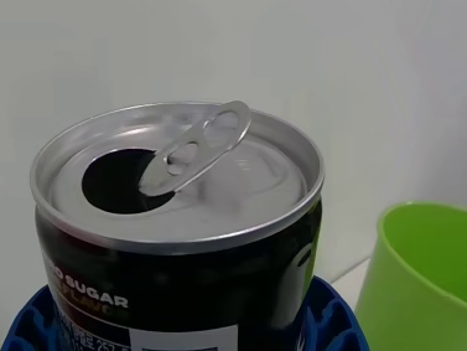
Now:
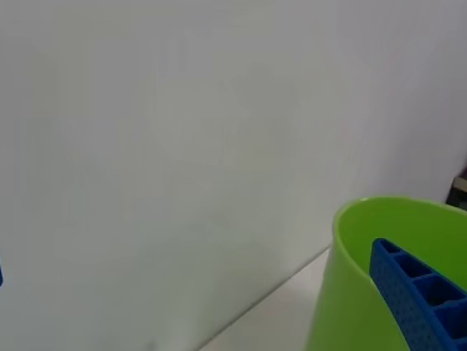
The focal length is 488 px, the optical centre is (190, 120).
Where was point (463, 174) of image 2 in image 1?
out of view
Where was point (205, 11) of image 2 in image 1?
[267, 19]
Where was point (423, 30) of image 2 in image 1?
[464, 50]
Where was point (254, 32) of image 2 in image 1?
[308, 41]
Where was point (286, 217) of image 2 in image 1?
[326, 222]
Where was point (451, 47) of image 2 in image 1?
out of view
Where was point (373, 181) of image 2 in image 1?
[409, 196]
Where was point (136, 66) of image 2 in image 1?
[206, 64]
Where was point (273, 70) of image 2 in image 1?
[323, 77]
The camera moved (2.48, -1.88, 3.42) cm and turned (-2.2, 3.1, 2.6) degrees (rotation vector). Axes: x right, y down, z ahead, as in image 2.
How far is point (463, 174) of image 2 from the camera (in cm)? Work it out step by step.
Same point in image 1: out of view, so can't triangulate
Depth: about 117.6 cm
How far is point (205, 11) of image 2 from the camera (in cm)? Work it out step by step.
Same point in image 1: (267, 19)
Lens distortion: small
Corrected for the turn = (267, 19) rotated by (2.2, -3.1, -2.6) degrees = (236, -3)
Shift in x = 236 - 205 = 31 px
Pixels from centre = 236 - 190 = 46 px
Depth = (focal length * move right - pixels from centre * move ahead) / shift = (488 * 2.48 - 46 * 3.42) / 31 = (1210.24 - 157.32) / 31 = 1052.92 / 31 = 34.0 cm
